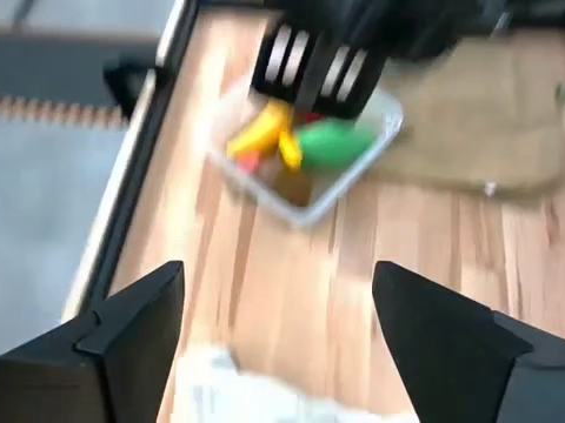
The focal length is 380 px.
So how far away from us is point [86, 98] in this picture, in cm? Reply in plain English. From the lens, point [86, 98] is about 159.1 cm away.
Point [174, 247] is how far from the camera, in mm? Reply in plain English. From the lens, point [174, 247] is about 418 mm away.
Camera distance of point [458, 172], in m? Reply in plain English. In this image, the depth of point [458, 172] is roughly 0.445 m.
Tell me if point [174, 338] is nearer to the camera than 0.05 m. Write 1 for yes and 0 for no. 0
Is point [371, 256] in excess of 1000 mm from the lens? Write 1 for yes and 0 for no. 0
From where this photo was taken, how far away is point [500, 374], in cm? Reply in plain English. Point [500, 374] sits 6.4 cm from the camera.
